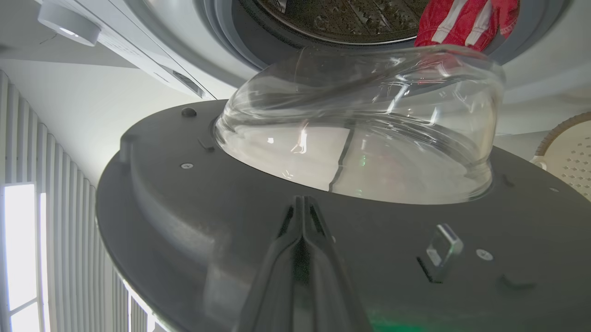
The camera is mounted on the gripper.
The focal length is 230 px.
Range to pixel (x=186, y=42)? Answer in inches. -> 9.5 in.
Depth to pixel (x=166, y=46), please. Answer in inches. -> 9.8 in.
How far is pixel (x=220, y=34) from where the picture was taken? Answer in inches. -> 8.6 in.
